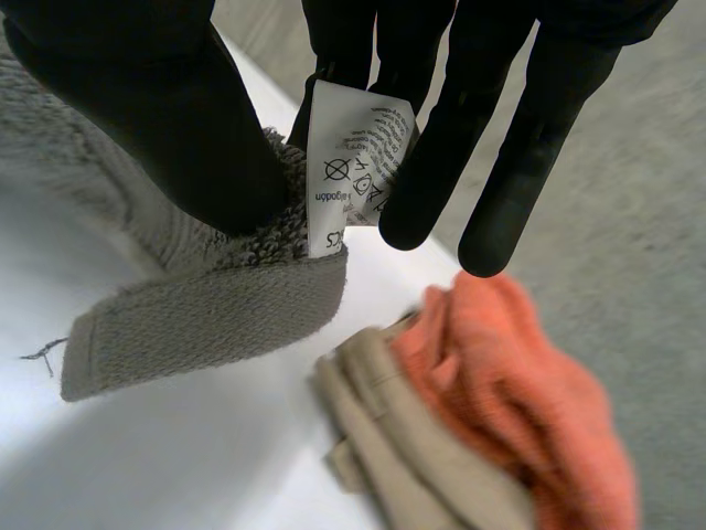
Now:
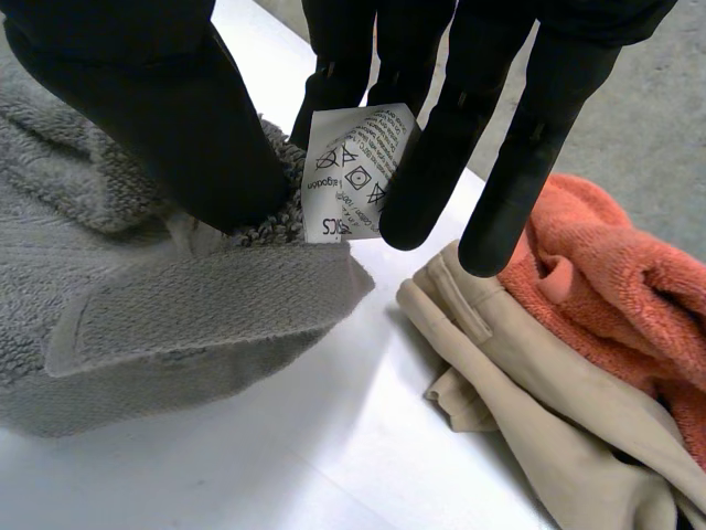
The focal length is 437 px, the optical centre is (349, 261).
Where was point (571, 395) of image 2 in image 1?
[440, 473]
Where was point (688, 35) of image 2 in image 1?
[622, 146]
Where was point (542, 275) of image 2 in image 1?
[436, 364]
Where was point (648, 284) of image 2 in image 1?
[502, 390]
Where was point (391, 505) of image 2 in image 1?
out of view
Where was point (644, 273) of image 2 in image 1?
[499, 382]
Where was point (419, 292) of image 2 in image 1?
[331, 368]
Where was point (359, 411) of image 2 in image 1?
[260, 469]
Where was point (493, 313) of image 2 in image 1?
[388, 394]
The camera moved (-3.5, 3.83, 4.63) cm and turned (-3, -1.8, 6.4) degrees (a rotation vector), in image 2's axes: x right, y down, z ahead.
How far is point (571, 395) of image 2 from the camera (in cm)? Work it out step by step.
Match in image 1: (440, 473)
Lens distortion: small
Without the rotation = (440, 473) rotated by (3, 1.8, -6.4) degrees = (474, 435)
Shift in x = 474 - 571 = -97 px
Pixels from centre = 474 - 349 = 125 px
Depth = (focal length × move right - pixels from centre × move ahead) / shift = (437 × (-3.5) - 125 × 4.63) / (-97) = (-1529.5 - 578.75) / (-97) = -2108.25 / (-97) = 21.7 cm
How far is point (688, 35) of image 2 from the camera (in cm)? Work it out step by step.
Match in image 1: (622, 146)
Lens distortion: small
Without the rotation = (622, 146) rotated by (3, 1.8, -6.4) degrees = (630, 87)
Shift in x = 630 - 688 = -58 px
Pixels from centre = 630 - 349 = 281 px
Depth = (focal length × move right - pixels from centre × move ahead) / shift = (437 × (-3.5) - 281 × 4.63) / (-58) = (-1529.5 - 1301.03) / (-58) = -2830.53 / (-58) = 48.8 cm
